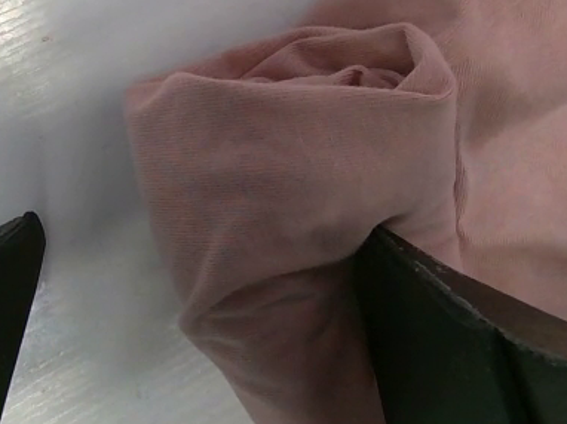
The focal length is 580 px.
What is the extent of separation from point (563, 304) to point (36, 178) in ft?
0.539

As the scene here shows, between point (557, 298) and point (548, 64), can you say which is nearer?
point (548, 64)

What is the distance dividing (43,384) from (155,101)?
9.3 cm

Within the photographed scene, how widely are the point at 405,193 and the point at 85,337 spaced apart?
0.096 m

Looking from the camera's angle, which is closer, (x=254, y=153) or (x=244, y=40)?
(x=254, y=153)

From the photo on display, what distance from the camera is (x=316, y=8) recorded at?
0.486ft

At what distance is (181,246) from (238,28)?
0.194ft

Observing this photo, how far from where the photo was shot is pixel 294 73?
0.140 meters

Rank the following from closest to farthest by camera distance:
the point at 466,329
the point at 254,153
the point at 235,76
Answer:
the point at 466,329, the point at 254,153, the point at 235,76

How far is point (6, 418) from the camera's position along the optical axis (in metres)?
0.162

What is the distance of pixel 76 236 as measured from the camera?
0.497 feet

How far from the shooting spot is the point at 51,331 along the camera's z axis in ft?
0.518

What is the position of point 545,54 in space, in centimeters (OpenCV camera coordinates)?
(6.9, -4.2, 15.9)

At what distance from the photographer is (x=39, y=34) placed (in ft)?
0.433

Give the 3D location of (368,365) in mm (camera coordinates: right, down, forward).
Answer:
(20, 37, 149)

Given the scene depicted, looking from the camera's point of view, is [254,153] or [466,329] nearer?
[466,329]

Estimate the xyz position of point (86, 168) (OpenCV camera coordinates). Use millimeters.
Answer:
(-51, -11, 146)

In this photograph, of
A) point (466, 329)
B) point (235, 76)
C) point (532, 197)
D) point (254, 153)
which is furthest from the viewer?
point (532, 197)

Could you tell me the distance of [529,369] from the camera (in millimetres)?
71

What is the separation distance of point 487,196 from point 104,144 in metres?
0.107

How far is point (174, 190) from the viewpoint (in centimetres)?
12.5

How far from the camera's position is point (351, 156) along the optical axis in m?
0.127

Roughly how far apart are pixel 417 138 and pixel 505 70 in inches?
1.64
